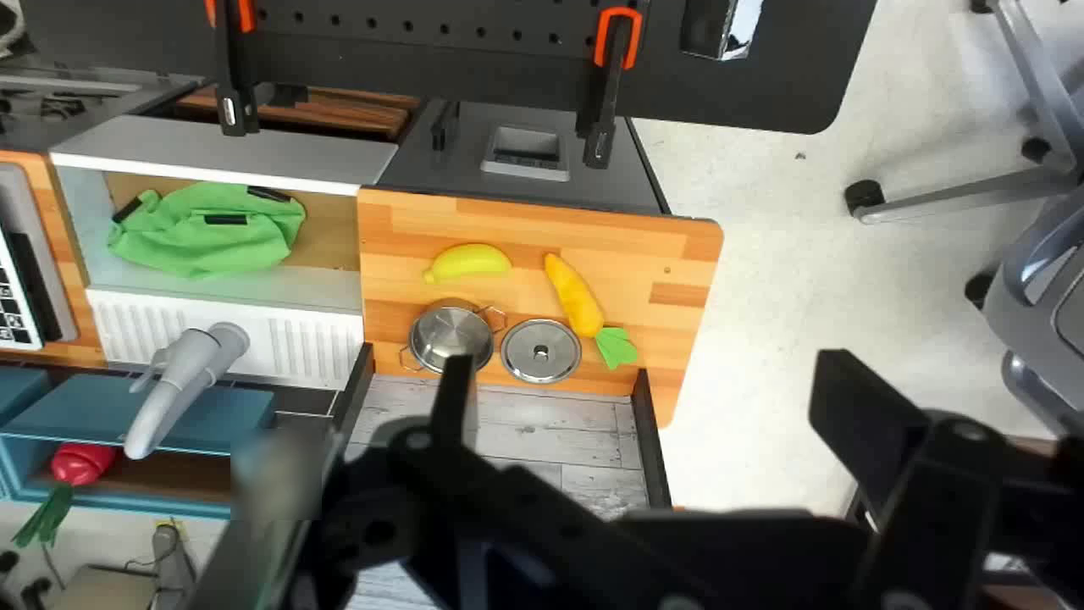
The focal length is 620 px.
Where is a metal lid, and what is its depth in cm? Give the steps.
Position in the image: (539, 348)
Endpoints: (501, 351), (581, 351)
Span in the image = 581 - 501 = 80 px
Real span ≈ 9.6 cm
Distance from the camera = focal length × real span / span in the image = 620 × 9.6 / 80 = 74.4 cm
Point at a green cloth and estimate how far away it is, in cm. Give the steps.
Position in the image: (163, 238)
Endpoints: (119, 223), (295, 238)
Span in the image = √((295 - 119)² + (238 - 223)²) = 177 px
Real span ≈ 21.6 cm
Distance from the camera = focal length × real span / span in the image = 620 × 21.6 / 177 = 75.7 cm
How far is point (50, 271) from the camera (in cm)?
73.4
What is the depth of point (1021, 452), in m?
0.118
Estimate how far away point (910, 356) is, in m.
1.401
